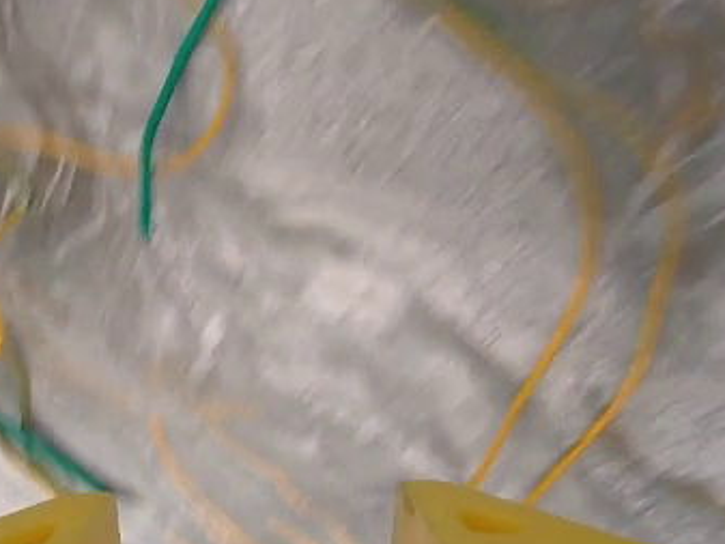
depth of the surface at 269,1 (m) = 0.205
estimated depth of the surface at 155,398 (m) = 0.210
depth to the surface at 63,41 (m) = 0.218
the surface at 222,347 depth (m) = 0.206
the surface at 132,52 range from camera (m) = 0.213
estimated depth of the surface at 22,452 (m) = 0.218
the surface at 125,521 depth estimate (m) = 0.211
